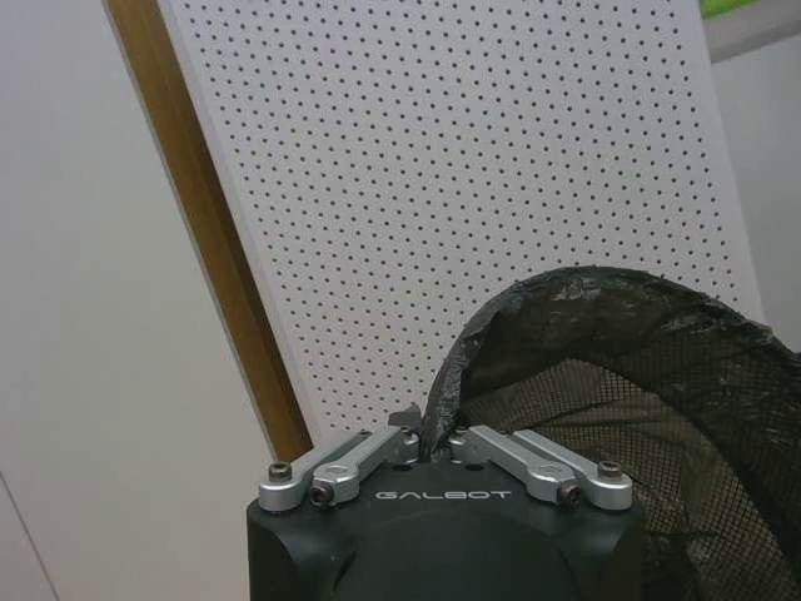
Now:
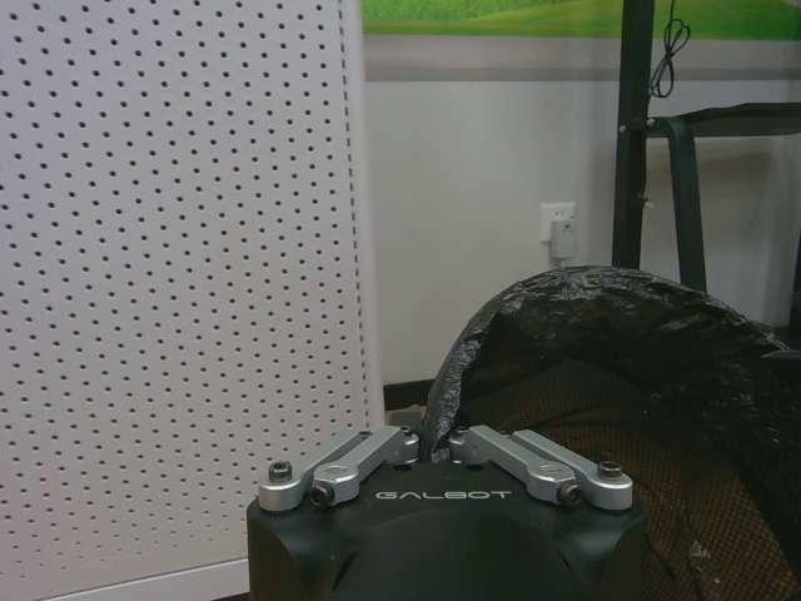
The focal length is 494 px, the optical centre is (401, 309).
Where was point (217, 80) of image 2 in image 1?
[606, 151]
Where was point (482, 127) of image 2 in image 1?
[749, 100]
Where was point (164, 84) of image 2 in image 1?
[565, 167]
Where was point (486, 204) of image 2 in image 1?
[768, 177]
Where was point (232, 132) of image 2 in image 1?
[622, 188]
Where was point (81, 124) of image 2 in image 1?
[511, 215]
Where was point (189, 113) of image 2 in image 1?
[588, 183]
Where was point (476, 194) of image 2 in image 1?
[754, 170]
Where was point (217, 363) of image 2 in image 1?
hidden
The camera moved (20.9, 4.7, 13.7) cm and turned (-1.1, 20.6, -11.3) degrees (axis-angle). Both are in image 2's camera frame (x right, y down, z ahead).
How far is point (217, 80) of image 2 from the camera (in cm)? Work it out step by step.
Same point in image 1: (606, 151)
Lens distortion: small
With the camera's turn undone = (606, 151) rotated by (1.1, -20.6, 11.3) degrees = (444, 178)
Shift in x = 444 − 217 = 227 px
Pixels from centre = 444 − 401 = 43 px
Depth = (focal length × move right − pixels from centre × move ahead) ÷ shift = (494 × 20.9 − 43 × 13.7) ÷ 227 = (10324.6 − 589.1) ÷ 227 = 9735.5 ÷ 227 = 42.9 cm
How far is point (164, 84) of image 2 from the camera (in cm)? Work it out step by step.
Same point in image 1: (565, 167)
Lens distortion: small
With the camera's turn undone = (565, 167) rotated by (1.1, -20.6, 11.3) degrees = (407, 181)
Shift in x = 407 − 164 = 243 px
Pixels from centre = 407 − 401 = 6 px
Depth = (focal length × move right − pixels from centre × move ahead) ÷ shift = (494 × 20.9 − 6 × 13.7) ÷ 243 = (10324.6 − 82.2) ÷ 243 = 10242.4 ÷ 243 = 42.1 cm
